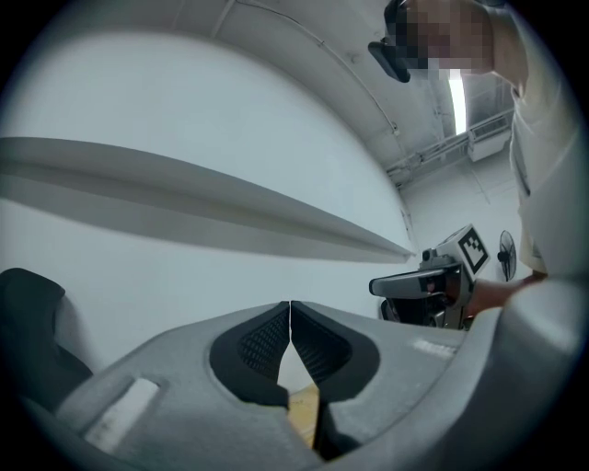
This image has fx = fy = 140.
**Which is closest to the camera between the spot at (268, 134) and the spot at (412, 219)?**
the spot at (268, 134)

**Tell me the distance from the viewpoint to the spot at (402, 183).**
106.6 inches

**The spot at (289, 230) is how far from the camera?**
23.7 inches

**Taking 10 inches as the threshold, is the spot at (312, 223) beyond it from the camera?**
yes

